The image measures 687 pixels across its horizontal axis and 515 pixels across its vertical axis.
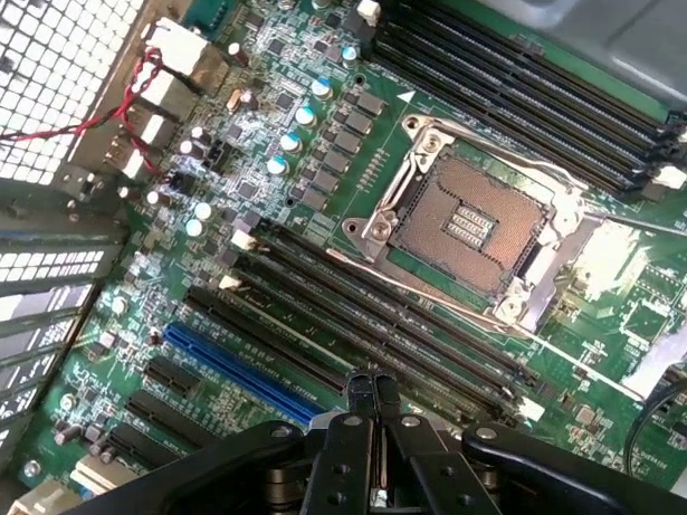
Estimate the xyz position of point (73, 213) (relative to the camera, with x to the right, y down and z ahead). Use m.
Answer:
(-0.123, -0.020, 0.198)

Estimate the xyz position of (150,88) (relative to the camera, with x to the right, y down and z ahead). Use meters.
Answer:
(-0.083, -0.072, 0.186)

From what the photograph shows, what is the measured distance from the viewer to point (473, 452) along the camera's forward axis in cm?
10.0

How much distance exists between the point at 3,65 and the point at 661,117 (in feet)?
0.833

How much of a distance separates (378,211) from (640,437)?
159mm

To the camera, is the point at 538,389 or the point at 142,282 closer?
the point at 538,389

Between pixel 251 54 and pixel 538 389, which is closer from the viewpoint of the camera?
pixel 538 389

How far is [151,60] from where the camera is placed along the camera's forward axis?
186 mm

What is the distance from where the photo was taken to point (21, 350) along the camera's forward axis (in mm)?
190

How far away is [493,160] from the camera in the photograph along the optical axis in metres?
0.204

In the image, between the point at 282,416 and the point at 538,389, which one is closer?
the point at 538,389

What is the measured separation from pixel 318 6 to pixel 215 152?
8.5 cm

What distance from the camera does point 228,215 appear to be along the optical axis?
0.702ft

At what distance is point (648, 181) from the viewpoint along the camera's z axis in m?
0.181

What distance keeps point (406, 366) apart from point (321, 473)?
0.425ft

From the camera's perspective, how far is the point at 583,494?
3.21 inches

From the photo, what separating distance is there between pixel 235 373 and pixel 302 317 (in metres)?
0.041

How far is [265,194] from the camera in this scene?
0.697 feet

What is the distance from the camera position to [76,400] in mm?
223

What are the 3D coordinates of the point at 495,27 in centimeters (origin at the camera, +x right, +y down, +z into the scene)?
(6.9, -10.5, 20.2)

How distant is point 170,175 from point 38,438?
157mm
